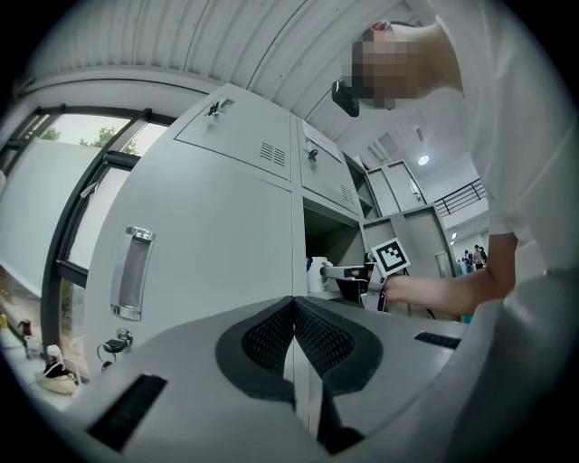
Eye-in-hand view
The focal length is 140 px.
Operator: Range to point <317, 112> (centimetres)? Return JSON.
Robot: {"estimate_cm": 130.2}
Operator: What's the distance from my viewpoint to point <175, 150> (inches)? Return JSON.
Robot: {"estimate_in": 6.9}
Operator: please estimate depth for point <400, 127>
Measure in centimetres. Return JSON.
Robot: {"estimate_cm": 289.0}
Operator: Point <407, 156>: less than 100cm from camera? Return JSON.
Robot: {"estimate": false}
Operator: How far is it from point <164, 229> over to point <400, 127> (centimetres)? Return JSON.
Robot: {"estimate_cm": 545.6}
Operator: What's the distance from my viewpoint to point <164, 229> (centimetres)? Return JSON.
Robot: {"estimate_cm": 13.9}
